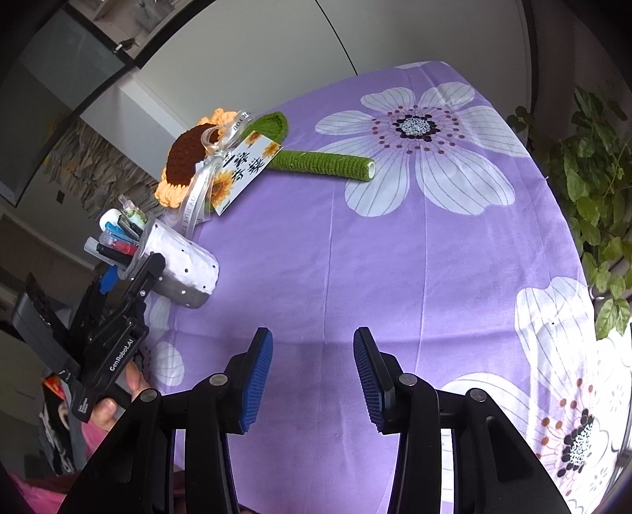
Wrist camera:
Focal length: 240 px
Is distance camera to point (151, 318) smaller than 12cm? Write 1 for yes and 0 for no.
0

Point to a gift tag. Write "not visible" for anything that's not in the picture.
(245, 170)

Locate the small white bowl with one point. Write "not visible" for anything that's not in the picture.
not visible

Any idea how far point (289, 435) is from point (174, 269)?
18.0cm

